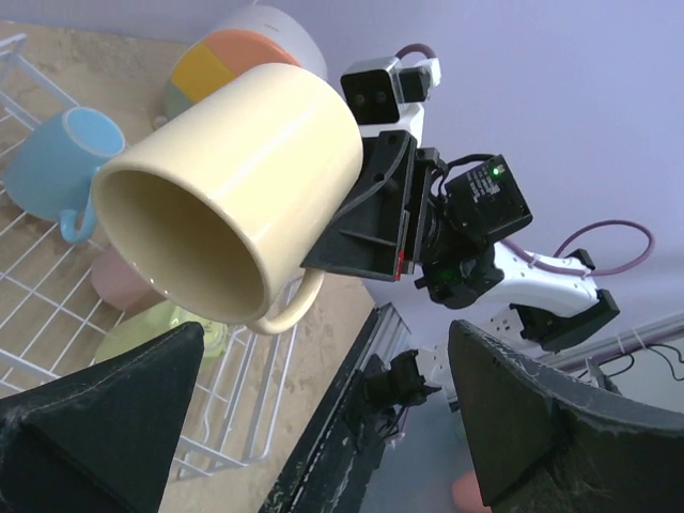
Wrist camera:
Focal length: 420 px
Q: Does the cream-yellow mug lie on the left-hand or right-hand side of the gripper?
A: left
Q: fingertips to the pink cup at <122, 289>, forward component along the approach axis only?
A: 7.2 inches
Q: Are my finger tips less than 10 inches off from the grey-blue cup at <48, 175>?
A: no
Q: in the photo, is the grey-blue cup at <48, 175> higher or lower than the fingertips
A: higher
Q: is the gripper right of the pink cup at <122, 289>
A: yes
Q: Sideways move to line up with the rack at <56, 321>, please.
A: 11.5 inches left
